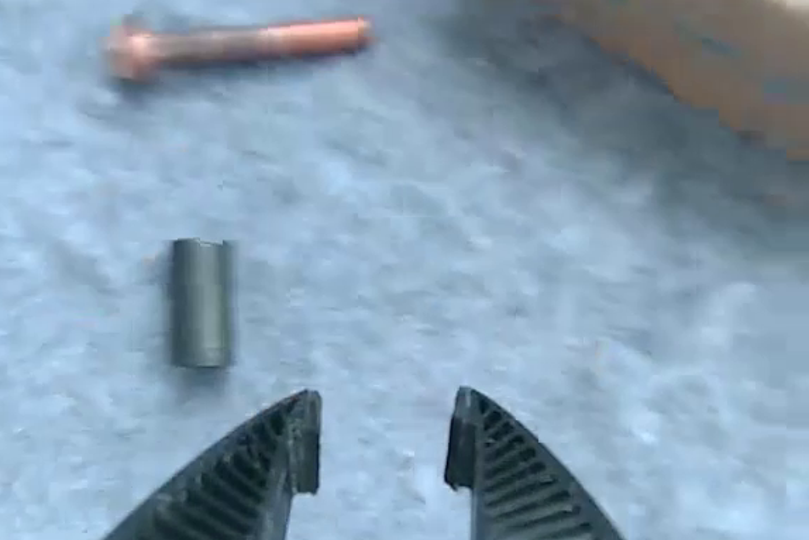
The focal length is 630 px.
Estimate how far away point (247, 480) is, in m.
0.099
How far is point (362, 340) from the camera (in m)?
0.178
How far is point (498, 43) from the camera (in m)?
0.184
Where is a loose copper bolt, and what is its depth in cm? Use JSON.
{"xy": [238, 43], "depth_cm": 18.0}
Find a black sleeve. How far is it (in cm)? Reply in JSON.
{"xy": [200, 303], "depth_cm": 16.8}
